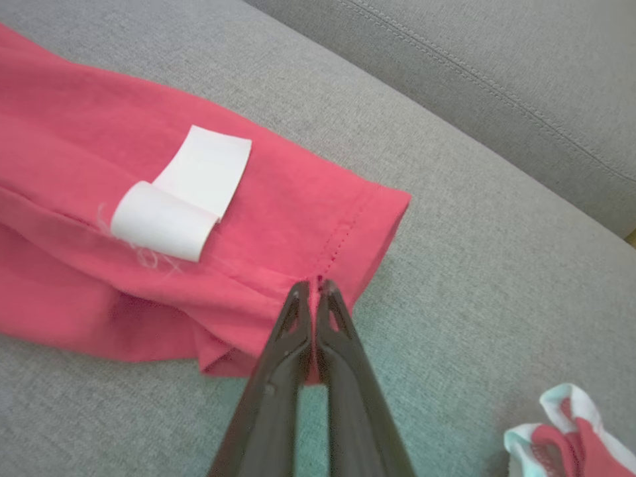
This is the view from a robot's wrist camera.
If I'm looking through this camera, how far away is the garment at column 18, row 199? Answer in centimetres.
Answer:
10 centimetres
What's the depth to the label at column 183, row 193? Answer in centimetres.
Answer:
12 centimetres
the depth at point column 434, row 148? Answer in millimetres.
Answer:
216 millimetres
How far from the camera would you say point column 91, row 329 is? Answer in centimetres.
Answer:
10 centimetres
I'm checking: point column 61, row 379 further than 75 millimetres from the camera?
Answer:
yes
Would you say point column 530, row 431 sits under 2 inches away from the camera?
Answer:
no
